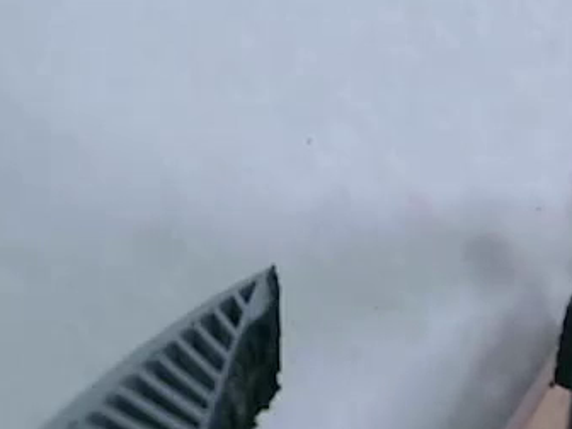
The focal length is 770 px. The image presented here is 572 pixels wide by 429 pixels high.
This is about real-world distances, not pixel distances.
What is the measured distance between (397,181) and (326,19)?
1.39 inches

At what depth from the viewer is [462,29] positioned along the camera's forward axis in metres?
0.147

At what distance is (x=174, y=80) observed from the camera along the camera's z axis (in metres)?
0.156

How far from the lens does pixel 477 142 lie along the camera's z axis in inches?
5.78

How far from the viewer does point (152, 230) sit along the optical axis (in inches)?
6.15

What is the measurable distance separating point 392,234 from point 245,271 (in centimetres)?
3.0

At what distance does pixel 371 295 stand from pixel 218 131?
0.044m

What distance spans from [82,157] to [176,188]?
2.1cm

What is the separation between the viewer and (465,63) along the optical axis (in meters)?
0.147

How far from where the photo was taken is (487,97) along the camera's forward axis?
0.146 meters

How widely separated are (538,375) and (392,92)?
0.198 ft

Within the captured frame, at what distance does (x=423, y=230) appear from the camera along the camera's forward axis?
14.8cm

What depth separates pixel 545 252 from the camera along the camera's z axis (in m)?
0.145

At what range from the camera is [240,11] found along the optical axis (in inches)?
6.05

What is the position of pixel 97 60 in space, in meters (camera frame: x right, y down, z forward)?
(-0.039, -0.032, 0.158)

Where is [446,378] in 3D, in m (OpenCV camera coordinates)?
(0.031, 0.031, 0.148)

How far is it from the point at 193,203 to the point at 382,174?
0.038 m

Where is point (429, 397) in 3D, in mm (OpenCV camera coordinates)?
(27, 35, 148)
